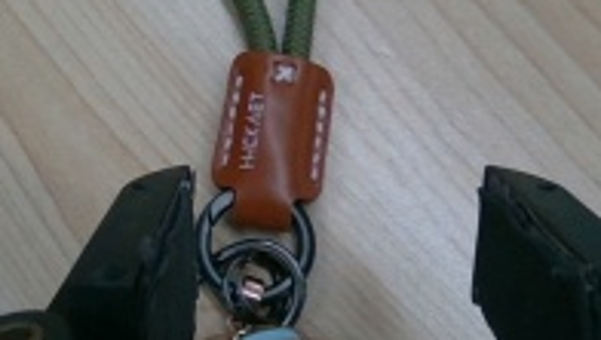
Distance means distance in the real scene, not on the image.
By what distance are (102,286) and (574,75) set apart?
137mm

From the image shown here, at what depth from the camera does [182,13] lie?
17.0 cm

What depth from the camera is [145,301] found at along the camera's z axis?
0.072m

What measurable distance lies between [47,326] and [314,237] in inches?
3.47

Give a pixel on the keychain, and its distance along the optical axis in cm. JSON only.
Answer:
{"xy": [262, 274], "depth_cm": 15.0}

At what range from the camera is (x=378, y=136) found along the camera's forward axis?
0.536 ft

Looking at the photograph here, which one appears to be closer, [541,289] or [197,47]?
[541,289]

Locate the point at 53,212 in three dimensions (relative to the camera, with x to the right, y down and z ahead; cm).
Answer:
(-5.9, 1.0, 15.8)

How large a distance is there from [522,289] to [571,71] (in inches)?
3.88

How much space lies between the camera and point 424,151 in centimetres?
16.3

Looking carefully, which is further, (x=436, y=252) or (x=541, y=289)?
(x=436, y=252)

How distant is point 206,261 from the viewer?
14.8cm

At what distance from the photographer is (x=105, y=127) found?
16.3 cm

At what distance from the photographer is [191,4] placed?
0.171 metres

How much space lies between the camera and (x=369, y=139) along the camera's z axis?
0.163 meters

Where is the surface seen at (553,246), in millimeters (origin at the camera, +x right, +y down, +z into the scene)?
(30, 9, 81)

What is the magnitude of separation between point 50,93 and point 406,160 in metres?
0.089
